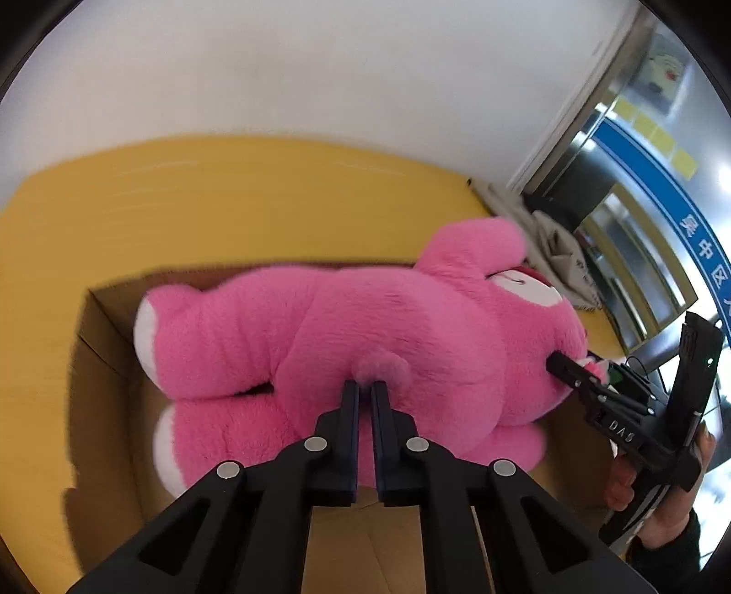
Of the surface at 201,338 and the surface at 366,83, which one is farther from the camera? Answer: surface at 366,83
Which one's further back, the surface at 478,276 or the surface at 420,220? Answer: surface at 420,220
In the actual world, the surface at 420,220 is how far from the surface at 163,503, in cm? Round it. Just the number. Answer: 48
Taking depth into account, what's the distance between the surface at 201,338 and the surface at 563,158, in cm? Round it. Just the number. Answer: 97
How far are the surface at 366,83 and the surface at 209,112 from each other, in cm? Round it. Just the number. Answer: 31
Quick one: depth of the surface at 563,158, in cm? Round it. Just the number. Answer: 63
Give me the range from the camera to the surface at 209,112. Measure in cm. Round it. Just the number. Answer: 40
